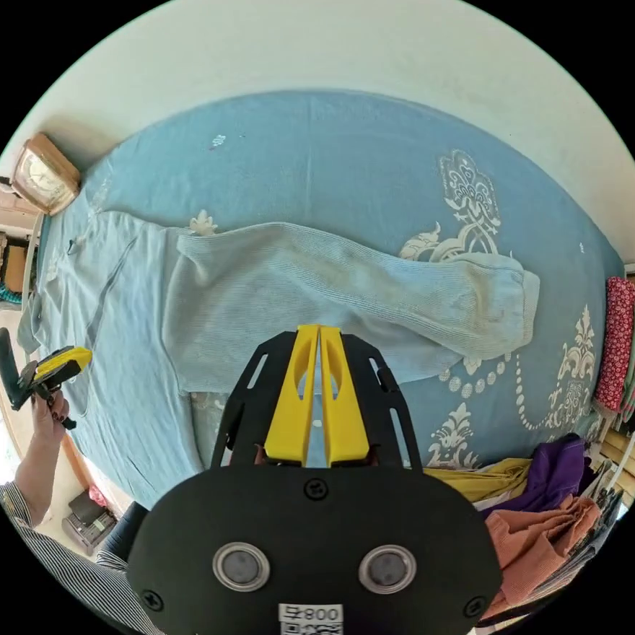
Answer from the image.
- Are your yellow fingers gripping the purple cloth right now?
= No, they aren't.
- I'd like the distance from the camera to the blue long-sleeve shirt at (185, 306). Report lengths in mm.
= 226
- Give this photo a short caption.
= A yellow-tipped gripper hovers over a pale blue garment spread out on a patterned blue sheet.
- What's the depth to the spot at (236, 345)? Report lengths in mm.
= 230
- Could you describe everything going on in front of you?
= A light blue garment with a long ribbed sleeve lies spread on a blue sheet with white ornamental patterns, beneath my black and yellow gripper. At the left, a person in a striped top holds another black and yellow device. Colourful fabrics, including yellow, purple and salmon ones, are gathered at the lower right.
